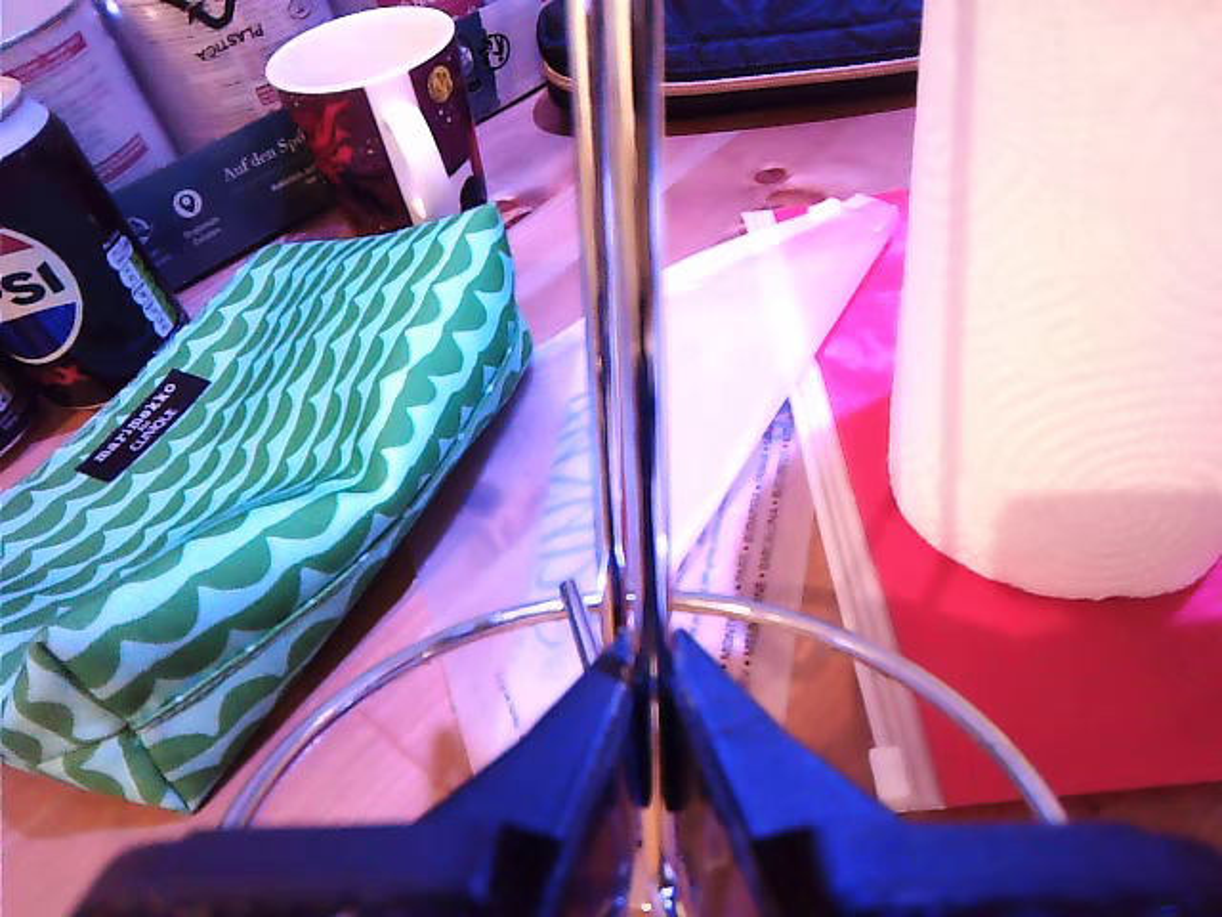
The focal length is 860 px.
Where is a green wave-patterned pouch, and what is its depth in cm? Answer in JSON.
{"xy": [247, 476], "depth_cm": 28.4}
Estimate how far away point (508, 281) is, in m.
0.301
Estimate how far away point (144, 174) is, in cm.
38.2
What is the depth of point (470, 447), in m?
0.305
